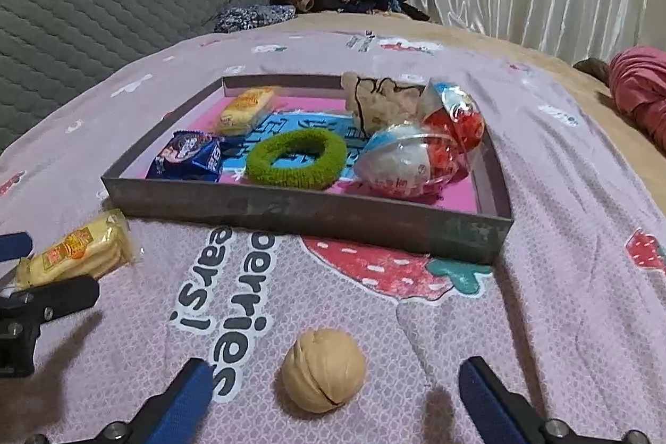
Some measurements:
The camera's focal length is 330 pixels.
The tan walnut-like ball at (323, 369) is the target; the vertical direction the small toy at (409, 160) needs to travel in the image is down.
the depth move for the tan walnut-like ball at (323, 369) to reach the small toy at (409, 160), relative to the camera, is farther
